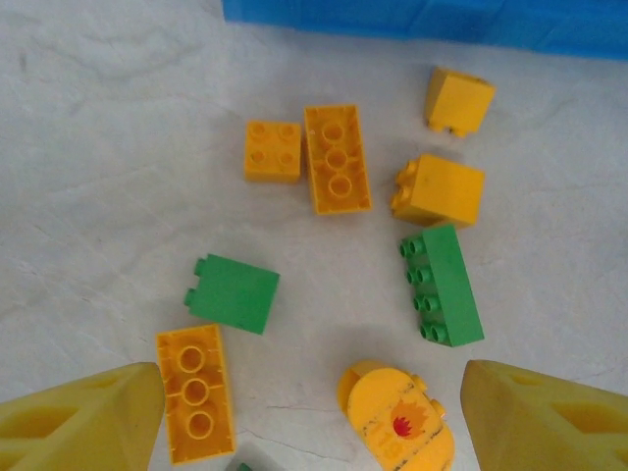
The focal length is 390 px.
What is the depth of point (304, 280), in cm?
22.8
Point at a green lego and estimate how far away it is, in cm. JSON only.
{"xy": [437, 275], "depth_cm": 20.5}
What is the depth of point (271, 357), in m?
0.219
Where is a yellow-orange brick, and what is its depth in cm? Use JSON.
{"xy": [439, 191], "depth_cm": 21.2}
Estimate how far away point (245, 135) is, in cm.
23.8
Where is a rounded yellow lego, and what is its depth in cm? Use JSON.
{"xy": [387, 406], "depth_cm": 19.0}
